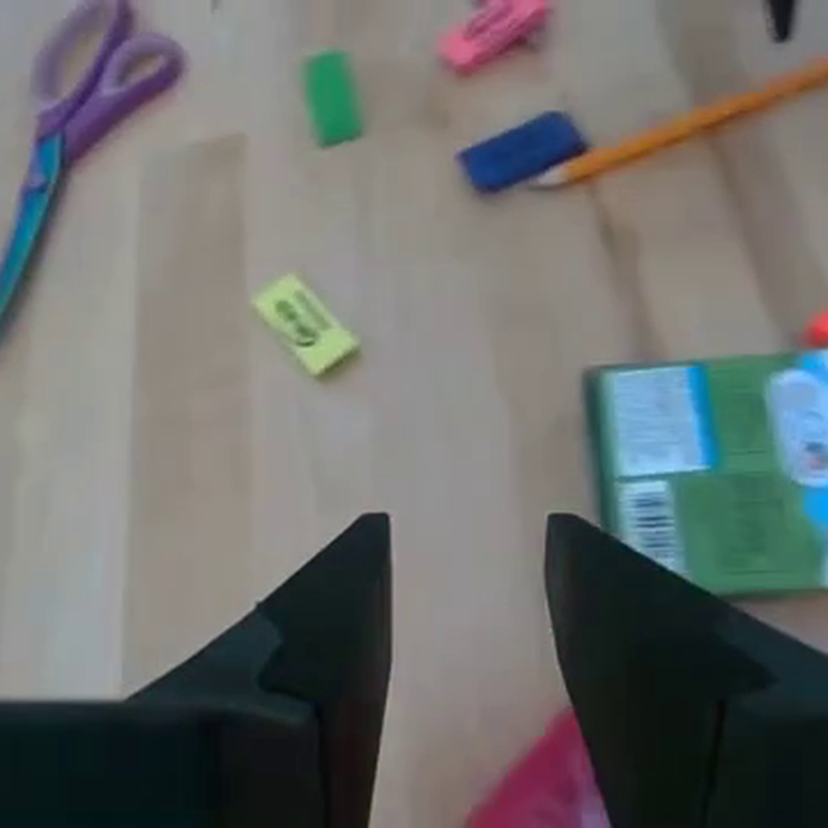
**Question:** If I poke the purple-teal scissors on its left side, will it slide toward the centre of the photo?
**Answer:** Yes

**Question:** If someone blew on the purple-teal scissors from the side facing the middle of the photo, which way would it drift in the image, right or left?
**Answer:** Left

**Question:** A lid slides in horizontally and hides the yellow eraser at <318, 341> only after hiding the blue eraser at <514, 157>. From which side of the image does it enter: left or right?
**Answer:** Right

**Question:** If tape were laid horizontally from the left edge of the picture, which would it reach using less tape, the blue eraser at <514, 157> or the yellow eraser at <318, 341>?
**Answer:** The yellow eraser

